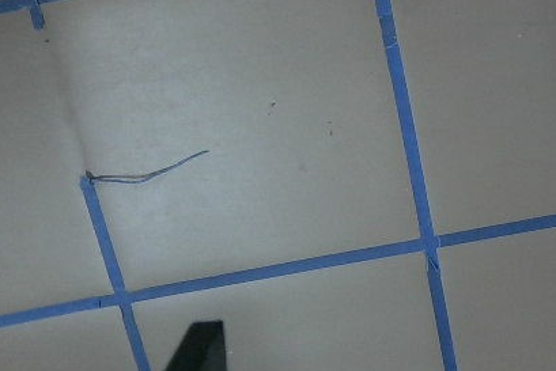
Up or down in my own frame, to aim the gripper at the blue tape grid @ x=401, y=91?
up
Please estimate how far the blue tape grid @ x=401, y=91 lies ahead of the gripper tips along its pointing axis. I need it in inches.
12.1
